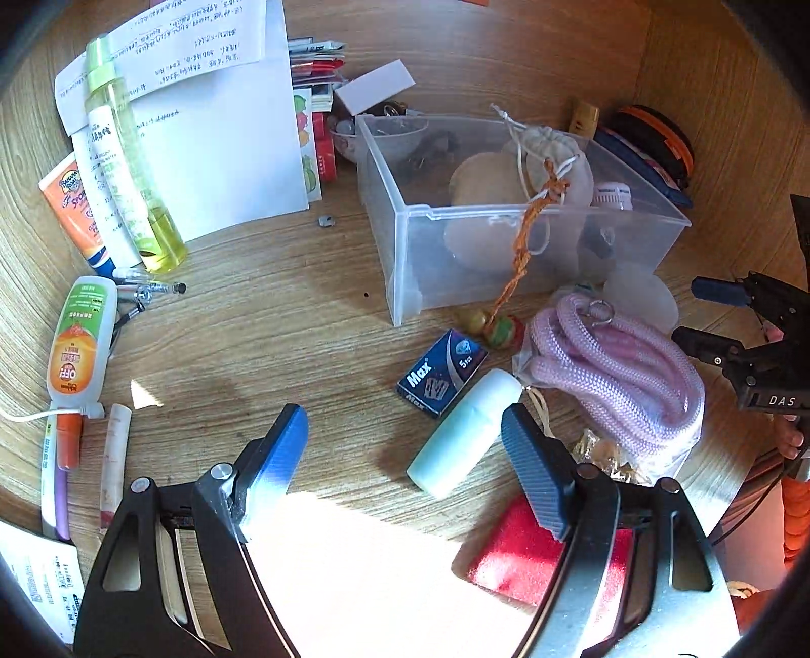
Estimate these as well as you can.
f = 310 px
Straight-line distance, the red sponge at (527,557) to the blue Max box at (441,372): 10 centimeters.
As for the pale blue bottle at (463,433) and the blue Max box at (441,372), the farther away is the blue Max box.
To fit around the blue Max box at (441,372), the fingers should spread 3 centimeters.
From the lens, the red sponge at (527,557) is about 10 centimeters away.
